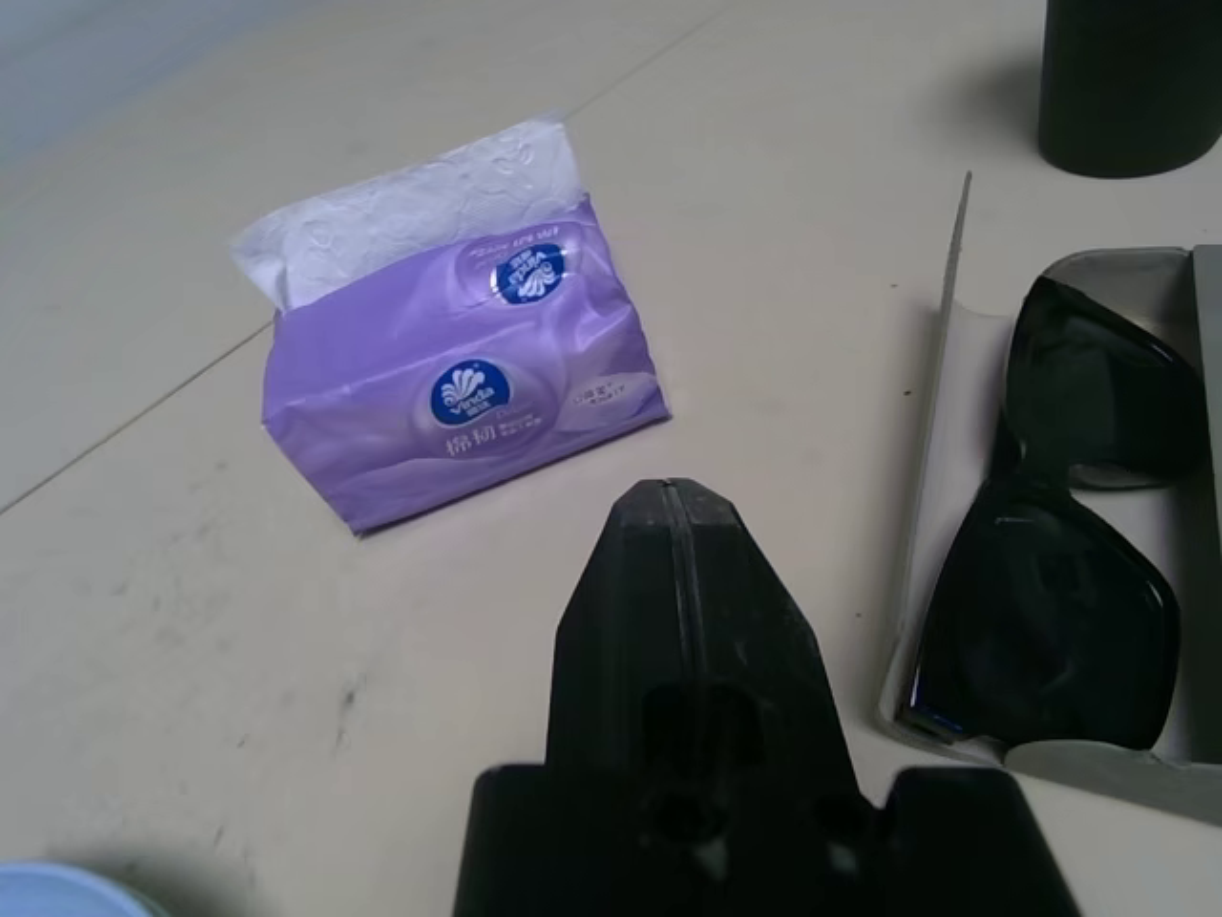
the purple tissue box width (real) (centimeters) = 7.8
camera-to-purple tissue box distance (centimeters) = 22.3
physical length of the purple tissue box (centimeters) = 11.5
